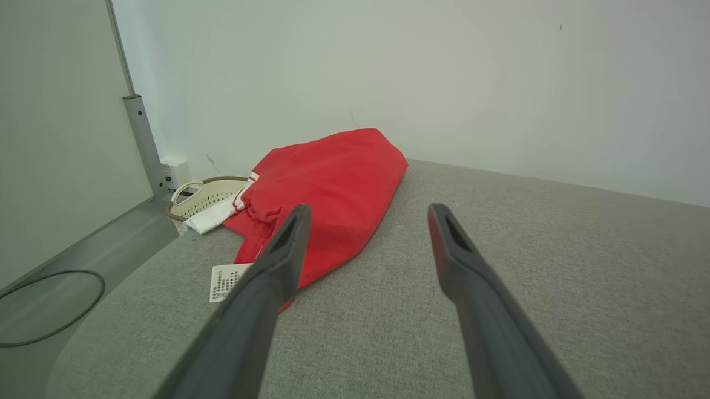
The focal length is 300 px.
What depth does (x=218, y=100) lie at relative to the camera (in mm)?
751

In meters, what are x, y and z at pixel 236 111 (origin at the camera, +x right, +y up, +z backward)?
(-0.305, 0.226, -0.752)

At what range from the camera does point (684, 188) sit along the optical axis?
0.532m

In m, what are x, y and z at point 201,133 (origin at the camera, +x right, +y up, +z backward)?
(-0.424, 0.181, -0.812)

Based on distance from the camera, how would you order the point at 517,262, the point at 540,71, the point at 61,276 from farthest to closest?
the point at 61,276 > the point at 540,71 > the point at 517,262

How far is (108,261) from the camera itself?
2.381 ft

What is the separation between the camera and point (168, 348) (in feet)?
0.698

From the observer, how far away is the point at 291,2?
600 mm

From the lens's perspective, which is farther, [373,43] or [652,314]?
[373,43]

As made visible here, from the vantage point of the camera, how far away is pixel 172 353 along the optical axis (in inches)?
8.26

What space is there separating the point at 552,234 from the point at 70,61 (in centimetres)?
89.2

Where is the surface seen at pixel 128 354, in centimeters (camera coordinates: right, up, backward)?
(-16.0, -11.0, -21.1)

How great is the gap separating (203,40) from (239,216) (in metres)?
0.597

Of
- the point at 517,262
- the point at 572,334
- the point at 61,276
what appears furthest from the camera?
the point at 61,276

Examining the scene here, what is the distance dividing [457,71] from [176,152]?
0.794 metres

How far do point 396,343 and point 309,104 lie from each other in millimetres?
591

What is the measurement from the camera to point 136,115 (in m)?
0.734

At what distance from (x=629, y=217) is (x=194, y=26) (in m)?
0.908

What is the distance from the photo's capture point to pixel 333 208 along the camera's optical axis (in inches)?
11.04

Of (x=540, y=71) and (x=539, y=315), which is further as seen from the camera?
(x=540, y=71)

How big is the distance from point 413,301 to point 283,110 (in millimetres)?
603

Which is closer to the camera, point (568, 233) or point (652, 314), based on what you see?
point (652, 314)

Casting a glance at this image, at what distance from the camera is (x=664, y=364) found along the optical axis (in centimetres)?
18.6
